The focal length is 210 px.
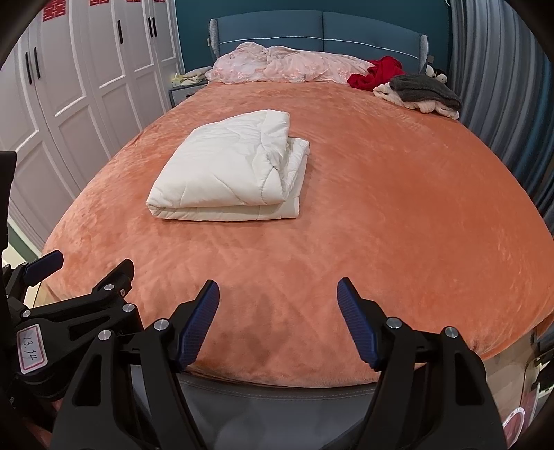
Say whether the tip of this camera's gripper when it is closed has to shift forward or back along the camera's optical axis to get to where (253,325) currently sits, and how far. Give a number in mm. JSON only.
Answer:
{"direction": "forward", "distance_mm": 114}

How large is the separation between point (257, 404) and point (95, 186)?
691mm

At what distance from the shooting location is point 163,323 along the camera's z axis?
7.9 centimetres

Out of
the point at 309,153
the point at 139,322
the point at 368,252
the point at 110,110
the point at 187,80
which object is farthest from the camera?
the point at 187,80

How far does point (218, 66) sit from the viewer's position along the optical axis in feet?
4.065

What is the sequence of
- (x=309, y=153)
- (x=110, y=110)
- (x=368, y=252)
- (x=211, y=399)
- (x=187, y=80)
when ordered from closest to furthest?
(x=211, y=399)
(x=368, y=252)
(x=309, y=153)
(x=110, y=110)
(x=187, y=80)

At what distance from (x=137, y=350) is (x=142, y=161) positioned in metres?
0.639

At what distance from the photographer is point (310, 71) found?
1122 millimetres

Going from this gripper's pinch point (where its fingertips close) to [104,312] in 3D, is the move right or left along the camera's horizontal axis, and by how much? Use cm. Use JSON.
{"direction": "left", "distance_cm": 9.3}

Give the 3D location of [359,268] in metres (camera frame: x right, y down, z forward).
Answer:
(0.118, 0.063, 0.287)

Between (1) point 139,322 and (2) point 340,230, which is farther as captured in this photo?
(2) point 340,230

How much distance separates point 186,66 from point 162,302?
2357 mm

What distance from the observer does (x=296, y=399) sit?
19.4cm

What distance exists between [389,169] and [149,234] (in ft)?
1.774

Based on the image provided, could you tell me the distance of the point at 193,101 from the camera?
945 mm

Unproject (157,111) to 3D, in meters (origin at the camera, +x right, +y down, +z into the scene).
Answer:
(-1.073, -1.014, 1.495)

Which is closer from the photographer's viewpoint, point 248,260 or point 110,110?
point 248,260

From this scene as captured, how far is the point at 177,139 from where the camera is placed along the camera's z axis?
614mm

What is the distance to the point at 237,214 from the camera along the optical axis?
1.129 feet

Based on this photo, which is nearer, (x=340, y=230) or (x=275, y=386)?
(x=275, y=386)

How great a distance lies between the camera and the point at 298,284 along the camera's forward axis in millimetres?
278

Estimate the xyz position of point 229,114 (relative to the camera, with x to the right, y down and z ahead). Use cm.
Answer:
(-18.6, -43.2, 73.9)

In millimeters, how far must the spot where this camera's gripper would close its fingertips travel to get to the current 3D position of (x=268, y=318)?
144

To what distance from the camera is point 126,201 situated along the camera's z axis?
41.1 cm

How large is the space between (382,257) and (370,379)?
0.593 feet

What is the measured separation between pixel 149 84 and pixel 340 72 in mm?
1530

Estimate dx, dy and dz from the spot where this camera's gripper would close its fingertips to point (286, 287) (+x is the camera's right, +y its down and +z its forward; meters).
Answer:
(0.011, 0.047, 0.146)
